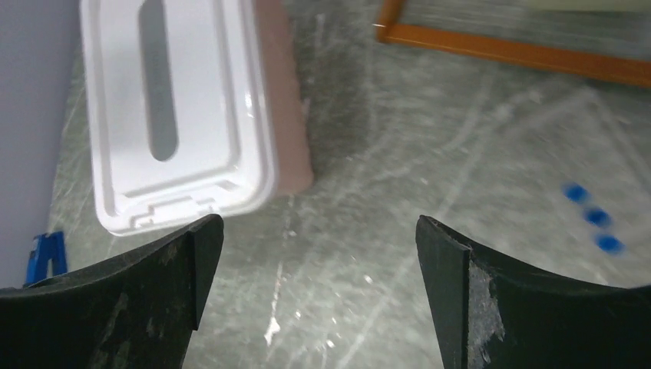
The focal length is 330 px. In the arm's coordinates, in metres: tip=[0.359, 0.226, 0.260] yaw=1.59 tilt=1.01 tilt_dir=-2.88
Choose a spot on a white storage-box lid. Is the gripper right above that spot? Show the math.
White storage-box lid: pixel (183, 146)
Going straight down, the gripper lands at: (405, 219)
Error right in the picture: about -0.175 m
Error up in the picture: about 0.066 m
Picture right, in the arm's axes = (cos(yaw), sin(yaw)) = (cos(1.59), sin(1.59)) = (-0.019, 1.000)
Picture up, in the arm's axes = (-sin(yaw), cos(yaw)) = (-1.000, -0.019)
Move = error right * picture right + error up * picture up = -0.175 * (-0.019, 1.000) + 0.066 * (-1.000, -0.019) = (-0.063, -0.176) m
Target = tip + move = (0.359, 0.226) + (-0.063, -0.176) = (0.296, 0.050) m
Length of the move = sqrt((-0.063)^2 + (-0.176)^2) = 0.187 m
Lined up (within 0.02 m)? 0.187 >= 0.02, so no
